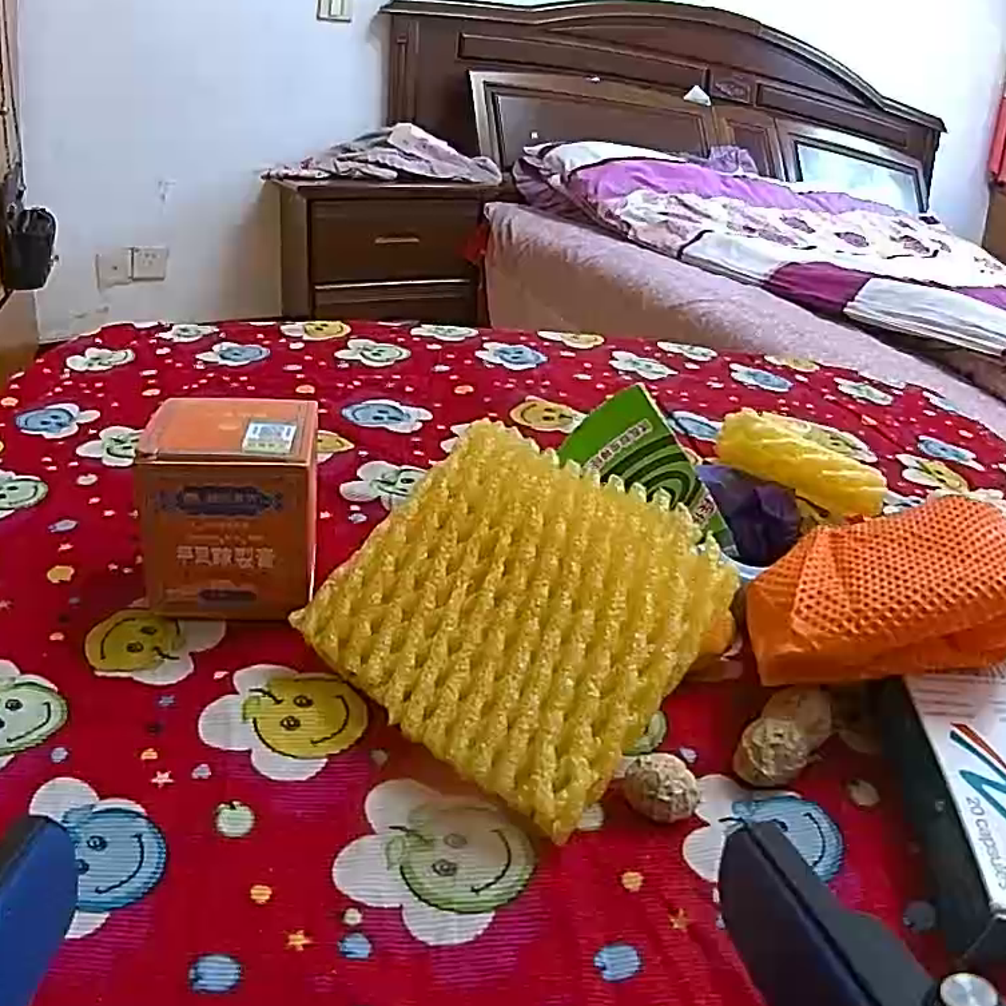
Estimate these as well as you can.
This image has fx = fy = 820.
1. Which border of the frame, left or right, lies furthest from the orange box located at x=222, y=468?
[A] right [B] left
[A]
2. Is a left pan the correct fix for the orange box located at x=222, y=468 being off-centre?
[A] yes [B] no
[A]
